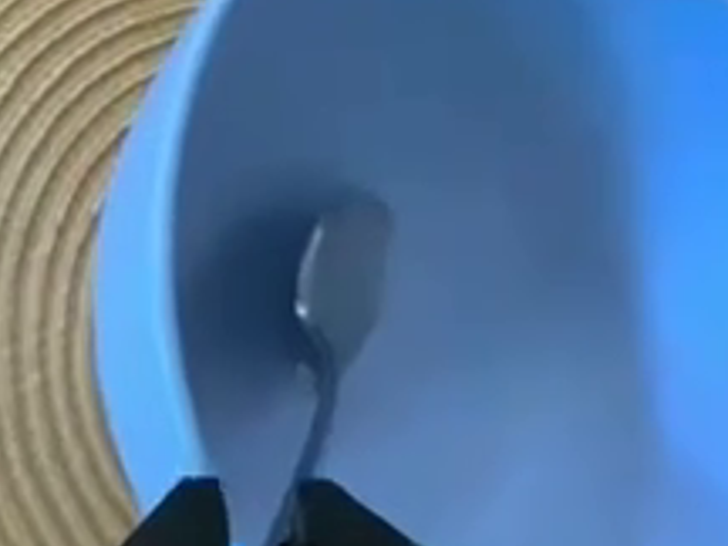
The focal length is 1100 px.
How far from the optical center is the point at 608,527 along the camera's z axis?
226 mm

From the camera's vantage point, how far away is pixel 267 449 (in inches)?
8.38

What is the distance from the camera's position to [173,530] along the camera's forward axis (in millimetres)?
89

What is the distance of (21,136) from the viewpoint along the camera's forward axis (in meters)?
0.204

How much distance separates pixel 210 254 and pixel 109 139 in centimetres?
3.4

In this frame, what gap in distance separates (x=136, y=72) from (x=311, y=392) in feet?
0.245

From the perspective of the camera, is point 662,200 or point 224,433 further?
point 662,200

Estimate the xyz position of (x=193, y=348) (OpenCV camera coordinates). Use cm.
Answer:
(-3.2, 1.4, 20.3)

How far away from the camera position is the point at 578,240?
0.786 feet

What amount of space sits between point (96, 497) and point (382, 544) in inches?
4.92

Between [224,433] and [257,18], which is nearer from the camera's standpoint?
[257,18]

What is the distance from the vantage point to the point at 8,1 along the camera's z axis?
0.205 metres

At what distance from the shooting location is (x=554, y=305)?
0.244 metres

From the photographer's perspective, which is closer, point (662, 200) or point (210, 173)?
point (210, 173)

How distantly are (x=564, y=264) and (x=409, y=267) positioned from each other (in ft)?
0.110

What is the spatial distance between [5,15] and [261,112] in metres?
0.055

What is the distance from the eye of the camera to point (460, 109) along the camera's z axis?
0.223 meters

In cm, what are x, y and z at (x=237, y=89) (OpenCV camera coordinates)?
(-2.2, -3.2, 19.0)

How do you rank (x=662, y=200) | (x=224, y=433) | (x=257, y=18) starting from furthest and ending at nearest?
(x=662, y=200) > (x=224, y=433) > (x=257, y=18)

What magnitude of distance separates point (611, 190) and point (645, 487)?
60 mm

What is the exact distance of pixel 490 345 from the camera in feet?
0.798

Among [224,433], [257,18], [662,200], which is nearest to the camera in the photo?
[257,18]

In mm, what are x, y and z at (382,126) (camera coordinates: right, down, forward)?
(2, -28, 218)
